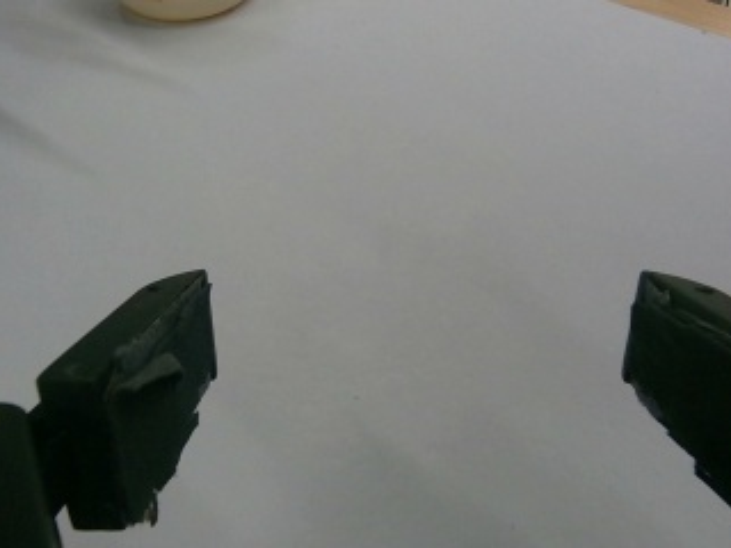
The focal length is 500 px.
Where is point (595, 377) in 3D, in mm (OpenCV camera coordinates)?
(84, 38, 180)

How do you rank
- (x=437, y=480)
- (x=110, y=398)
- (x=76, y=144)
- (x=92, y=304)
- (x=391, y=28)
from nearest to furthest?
1. (x=110, y=398)
2. (x=437, y=480)
3. (x=92, y=304)
4. (x=76, y=144)
5. (x=391, y=28)

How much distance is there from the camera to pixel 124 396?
2.60 inches

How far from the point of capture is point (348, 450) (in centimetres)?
16.5

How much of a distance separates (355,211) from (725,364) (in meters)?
0.17

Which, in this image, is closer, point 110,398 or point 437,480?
point 110,398

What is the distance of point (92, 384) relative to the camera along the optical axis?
62mm

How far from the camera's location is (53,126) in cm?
27.0

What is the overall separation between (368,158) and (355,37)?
0.399 feet

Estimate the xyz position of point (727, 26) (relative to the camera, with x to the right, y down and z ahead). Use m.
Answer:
(0.272, -0.187, 0.367)

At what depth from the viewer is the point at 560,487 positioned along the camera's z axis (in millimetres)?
157

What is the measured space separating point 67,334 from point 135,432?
150mm

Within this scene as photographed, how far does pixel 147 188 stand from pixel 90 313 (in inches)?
2.81

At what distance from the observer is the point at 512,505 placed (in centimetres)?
15.4

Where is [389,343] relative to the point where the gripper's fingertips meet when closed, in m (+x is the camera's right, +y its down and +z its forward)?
(-0.001, 0.020, 0.076)

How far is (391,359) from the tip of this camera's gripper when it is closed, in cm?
7.6

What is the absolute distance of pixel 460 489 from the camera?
0.16 metres

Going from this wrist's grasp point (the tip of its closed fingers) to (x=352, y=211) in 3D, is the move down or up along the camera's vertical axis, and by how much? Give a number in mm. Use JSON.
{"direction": "up", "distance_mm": 35}

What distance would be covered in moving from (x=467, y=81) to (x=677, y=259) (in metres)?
0.15

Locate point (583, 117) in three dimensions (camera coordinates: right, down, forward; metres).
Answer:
(0.120, -0.086, 0.271)

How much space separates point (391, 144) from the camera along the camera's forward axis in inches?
10.13

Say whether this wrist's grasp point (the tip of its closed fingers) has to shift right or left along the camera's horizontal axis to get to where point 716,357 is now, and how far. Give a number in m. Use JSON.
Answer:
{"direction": "right", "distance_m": 0.041}

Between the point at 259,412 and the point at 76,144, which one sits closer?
the point at 259,412

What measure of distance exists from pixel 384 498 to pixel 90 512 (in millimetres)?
106

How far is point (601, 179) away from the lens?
24.1 centimetres

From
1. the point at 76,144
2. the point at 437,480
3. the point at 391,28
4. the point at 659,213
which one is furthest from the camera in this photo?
the point at 391,28

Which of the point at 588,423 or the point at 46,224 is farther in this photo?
the point at 46,224
